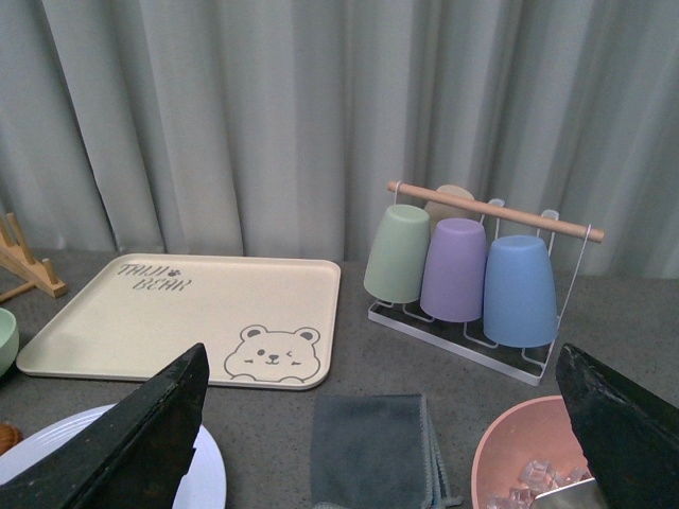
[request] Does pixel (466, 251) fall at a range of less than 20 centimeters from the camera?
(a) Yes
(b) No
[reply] b
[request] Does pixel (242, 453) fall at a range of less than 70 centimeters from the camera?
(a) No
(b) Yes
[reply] b
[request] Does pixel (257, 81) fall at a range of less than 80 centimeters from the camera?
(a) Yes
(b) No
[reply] a
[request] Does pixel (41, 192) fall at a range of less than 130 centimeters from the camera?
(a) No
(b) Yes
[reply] b
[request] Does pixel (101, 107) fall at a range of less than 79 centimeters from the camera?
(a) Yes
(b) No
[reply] a
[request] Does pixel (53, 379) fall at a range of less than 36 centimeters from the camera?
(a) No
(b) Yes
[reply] a
